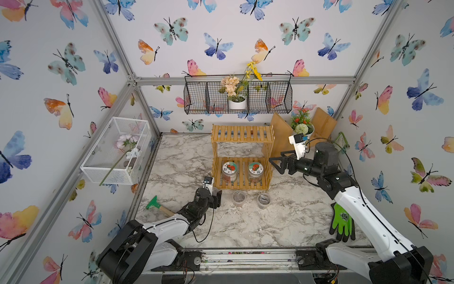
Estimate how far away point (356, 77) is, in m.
0.936
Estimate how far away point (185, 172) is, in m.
1.040
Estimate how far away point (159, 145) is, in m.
1.178
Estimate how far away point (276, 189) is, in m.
0.969
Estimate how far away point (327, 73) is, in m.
0.947
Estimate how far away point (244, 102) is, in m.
0.927
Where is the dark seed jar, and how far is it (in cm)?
(264, 199), 87.3 cm
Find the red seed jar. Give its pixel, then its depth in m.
(239, 198), 0.873 m
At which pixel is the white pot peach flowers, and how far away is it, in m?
(237, 97), 0.913 m
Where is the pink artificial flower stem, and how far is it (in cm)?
(130, 140), 75.4 cm
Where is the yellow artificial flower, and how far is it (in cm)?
(252, 69), 83.4 cm
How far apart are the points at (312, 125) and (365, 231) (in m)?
0.661
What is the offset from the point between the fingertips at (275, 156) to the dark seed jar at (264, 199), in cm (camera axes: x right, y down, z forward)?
-2.4, 21.7, 13.9
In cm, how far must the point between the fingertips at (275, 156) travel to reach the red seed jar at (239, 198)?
29.1
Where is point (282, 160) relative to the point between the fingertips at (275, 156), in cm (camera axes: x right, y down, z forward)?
0.5, 1.1, -9.5
